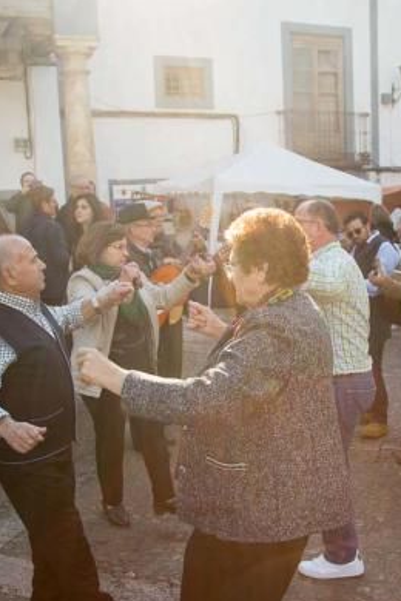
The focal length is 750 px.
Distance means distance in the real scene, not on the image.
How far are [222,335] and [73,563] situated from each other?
1.27 m

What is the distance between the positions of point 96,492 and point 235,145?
13175 millimetres

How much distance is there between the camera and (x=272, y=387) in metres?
2.23

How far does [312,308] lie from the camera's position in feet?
7.79

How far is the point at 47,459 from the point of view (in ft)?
10.1

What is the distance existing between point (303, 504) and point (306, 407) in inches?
12.0

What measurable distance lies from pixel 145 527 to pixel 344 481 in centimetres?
227

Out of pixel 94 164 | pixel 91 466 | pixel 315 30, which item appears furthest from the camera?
pixel 315 30

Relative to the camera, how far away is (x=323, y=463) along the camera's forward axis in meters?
2.34

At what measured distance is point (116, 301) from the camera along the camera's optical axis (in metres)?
3.53

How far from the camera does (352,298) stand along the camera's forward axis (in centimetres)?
392

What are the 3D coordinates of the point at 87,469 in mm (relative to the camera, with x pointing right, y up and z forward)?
(-809, -1213, 5410)

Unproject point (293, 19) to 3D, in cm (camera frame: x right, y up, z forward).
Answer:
(217, 648, 1754)

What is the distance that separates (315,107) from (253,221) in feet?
54.5

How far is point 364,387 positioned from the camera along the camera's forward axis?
3848 millimetres

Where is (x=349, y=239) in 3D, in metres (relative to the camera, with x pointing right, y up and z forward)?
(1.26, 0.51, 6.31)

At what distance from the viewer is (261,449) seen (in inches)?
90.2

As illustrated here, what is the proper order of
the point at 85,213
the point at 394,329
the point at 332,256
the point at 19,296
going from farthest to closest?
the point at 394,329 → the point at 85,213 → the point at 332,256 → the point at 19,296

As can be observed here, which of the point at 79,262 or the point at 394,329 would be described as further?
the point at 394,329

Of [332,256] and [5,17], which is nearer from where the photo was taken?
[332,256]

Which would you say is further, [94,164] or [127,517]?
[94,164]

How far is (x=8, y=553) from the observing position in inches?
164

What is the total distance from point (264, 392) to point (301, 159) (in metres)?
9.97
